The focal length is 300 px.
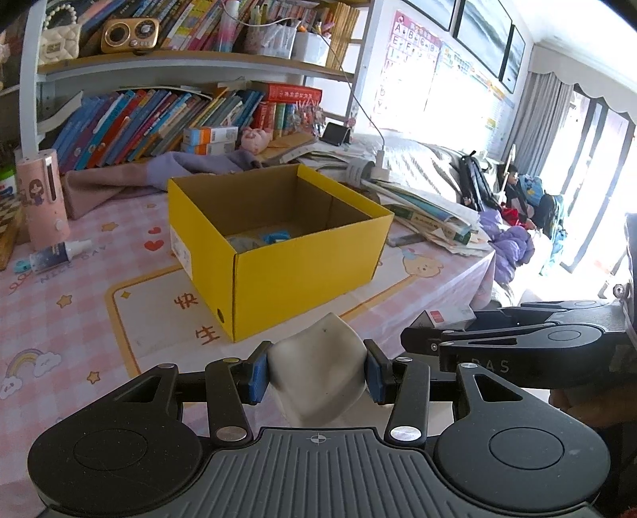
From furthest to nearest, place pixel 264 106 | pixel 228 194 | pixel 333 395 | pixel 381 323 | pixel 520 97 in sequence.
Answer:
pixel 520 97 → pixel 264 106 → pixel 228 194 → pixel 381 323 → pixel 333 395

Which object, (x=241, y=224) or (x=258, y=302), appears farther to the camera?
(x=241, y=224)

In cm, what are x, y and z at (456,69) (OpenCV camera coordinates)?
(92.8, -140.5, 151.2)

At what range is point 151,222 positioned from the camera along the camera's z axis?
485 mm

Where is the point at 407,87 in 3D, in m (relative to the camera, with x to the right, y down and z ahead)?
(0.489, -1.052, 1.381)

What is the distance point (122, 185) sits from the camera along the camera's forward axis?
52.2 cm

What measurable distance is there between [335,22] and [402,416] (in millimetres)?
1052

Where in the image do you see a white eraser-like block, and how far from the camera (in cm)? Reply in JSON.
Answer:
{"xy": [319, 371], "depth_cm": 12.0}

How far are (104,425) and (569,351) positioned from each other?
0.171 metres

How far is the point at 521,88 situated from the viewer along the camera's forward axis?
7.791ft

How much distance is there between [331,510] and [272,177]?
49.9 cm

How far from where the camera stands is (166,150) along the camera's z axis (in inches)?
26.71

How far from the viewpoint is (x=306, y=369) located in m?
0.120

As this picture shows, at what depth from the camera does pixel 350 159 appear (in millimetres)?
764

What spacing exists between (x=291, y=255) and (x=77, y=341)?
0.276 metres

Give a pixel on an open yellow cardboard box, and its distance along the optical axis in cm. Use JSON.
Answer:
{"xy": [303, 263], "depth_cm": 31.9}

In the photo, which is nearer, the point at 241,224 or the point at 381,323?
the point at 381,323

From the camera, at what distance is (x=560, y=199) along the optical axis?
222.8 centimetres

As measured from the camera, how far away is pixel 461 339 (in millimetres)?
151
